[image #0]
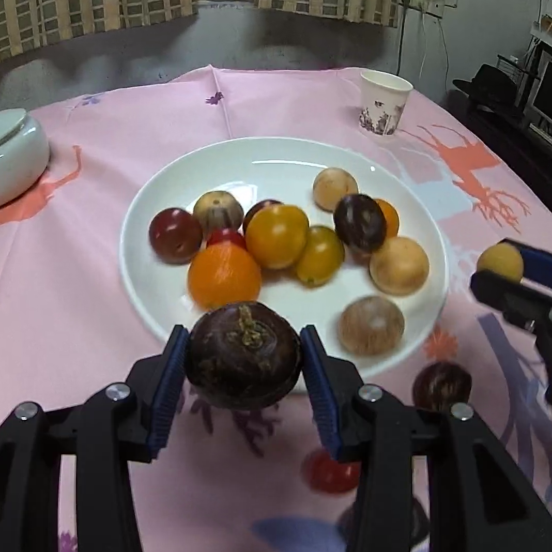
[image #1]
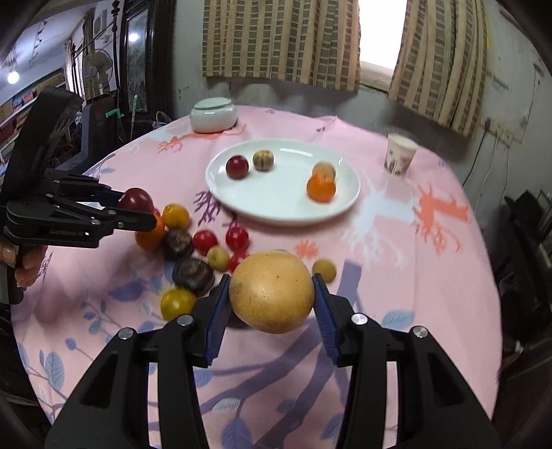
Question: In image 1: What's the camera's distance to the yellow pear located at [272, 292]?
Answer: 9.3 cm

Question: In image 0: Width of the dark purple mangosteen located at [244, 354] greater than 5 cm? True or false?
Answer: False

